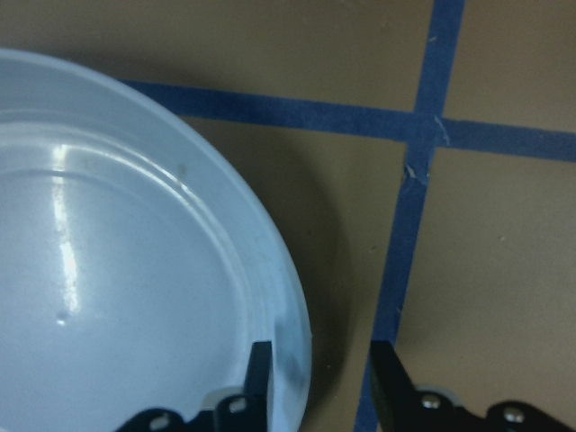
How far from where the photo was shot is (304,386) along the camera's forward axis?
5.82 inches

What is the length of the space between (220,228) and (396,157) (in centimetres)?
6.6

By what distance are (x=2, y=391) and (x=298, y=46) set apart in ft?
0.599

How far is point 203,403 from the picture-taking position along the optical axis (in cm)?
17.0

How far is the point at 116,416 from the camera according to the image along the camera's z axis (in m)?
0.176

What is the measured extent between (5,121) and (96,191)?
1.42 inches

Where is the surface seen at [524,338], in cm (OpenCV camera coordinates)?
(9.1, 4.8, 16.2)

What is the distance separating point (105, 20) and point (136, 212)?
2.58 inches

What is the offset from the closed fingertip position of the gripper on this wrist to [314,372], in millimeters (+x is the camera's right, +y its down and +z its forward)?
(-2, 6, 11)

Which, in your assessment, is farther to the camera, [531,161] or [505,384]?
[505,384]

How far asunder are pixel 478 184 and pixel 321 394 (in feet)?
0.341

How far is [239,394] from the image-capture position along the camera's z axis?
11.5cm

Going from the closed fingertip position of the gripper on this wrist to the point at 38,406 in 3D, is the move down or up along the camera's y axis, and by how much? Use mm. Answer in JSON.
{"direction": "down", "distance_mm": 23}

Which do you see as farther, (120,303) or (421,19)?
(120,303)

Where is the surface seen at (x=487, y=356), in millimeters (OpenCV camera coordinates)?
(78, 56, 165)

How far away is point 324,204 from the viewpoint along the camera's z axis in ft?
0.498

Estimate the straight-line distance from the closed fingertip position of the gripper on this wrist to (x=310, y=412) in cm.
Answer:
3.0

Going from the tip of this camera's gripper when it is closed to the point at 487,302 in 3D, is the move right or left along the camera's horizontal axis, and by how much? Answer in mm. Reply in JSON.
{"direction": "right", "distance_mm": 63}

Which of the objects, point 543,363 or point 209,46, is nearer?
point 209,46

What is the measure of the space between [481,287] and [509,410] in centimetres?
6.0

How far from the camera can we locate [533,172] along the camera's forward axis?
0.475 feet

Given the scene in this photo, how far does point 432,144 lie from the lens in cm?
14.4

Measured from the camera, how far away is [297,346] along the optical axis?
0.478 feet

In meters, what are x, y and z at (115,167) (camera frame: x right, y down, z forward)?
(-0.061, -0.017, 0.146)

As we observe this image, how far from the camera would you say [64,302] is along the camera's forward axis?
0.532 feet
